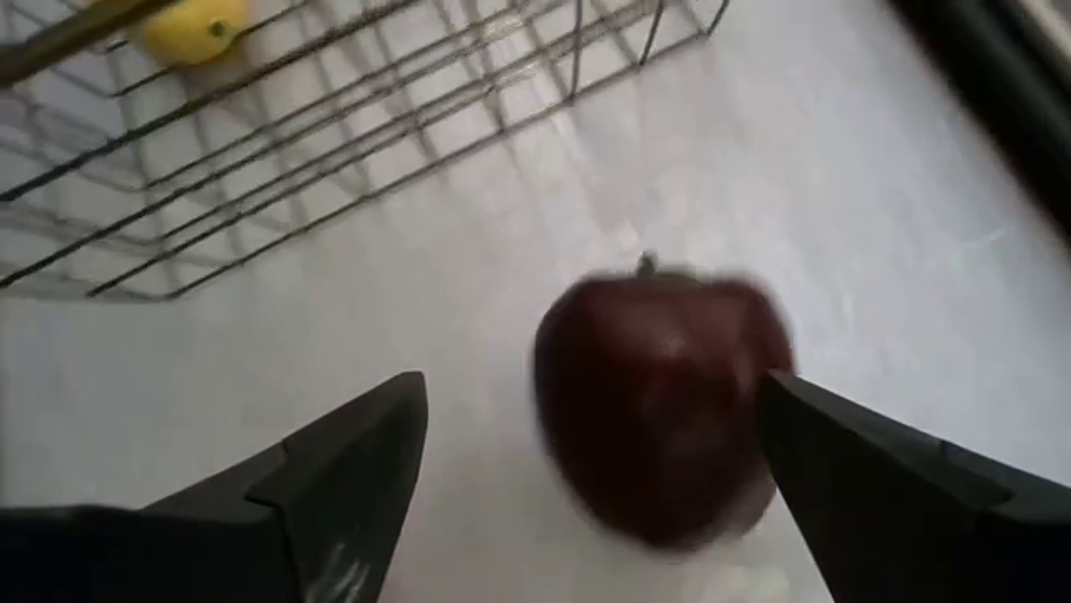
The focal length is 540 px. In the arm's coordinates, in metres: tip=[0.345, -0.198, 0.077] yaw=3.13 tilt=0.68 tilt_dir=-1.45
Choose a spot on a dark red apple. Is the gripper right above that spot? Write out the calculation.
Dark red apple: at (660, 402)
Going straight down, the gripper lands at: (599, 413)
Error right in the image ≈ 0.015 m
Error up in the image ≈ 0.002 m
Image right, in the arm's axes = (cos(yaw), sin(yaw)) = (cos(3.13), sin(3.13)) = (-1.000, 0.012)
Image up, in the arm's axes = (-sin(yaw), cos(yaw)) = (-0.012, -1.000)
Move = error right * image right + error up * image up = 0.015 * (-1.000, 0.012) + 0.002 * (-0.012, -1.000) = (-0.015, -0.002) m
New position = tip + move = (0.345, -0.198) + (-0.015, -0.002) = (0.330, -0.200) m
Length of the move = sqrt((-0.015)^2 + (-0.002)^2) = 0.015 m
Lined up (within 0.02 m)? 0.015 < 0.02, so yes
